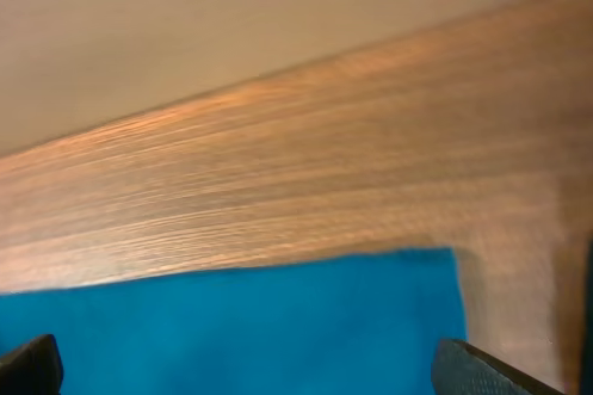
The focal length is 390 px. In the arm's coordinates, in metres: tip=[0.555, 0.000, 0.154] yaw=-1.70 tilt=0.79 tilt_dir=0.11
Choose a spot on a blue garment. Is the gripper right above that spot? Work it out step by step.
Blue garment: pixel (289, 346)
Where the gripper would land: (315, 352)
Error right in the image ~ -0.017 m
Error up in the image ~ 0.004 m
Image right, in the arm's axes = (cos(yaw), sin(yaw)) = (cos(-1.70), sin(-1.70)) = (-0.129, -0.992)
Image up, in the arm's axes = (-sin(yaw), cos(yaw)) = (0.992, -0.129)
Move = error right * image right + error up * image up = -0.017 * (-0.129, -0.992) + 0.004 * (0.992, -0.129) = (0.006, 0.016) m
Goal = tip + move = (0.555, 0.000) + (0.006, 0.016) = (0.561, 0.016) m
Length of the move = sqrt(0.006**2 + 0.016**2) = 0.017 m
Lined up (within 0.02 m)? 0.017 < 0.02, so yes
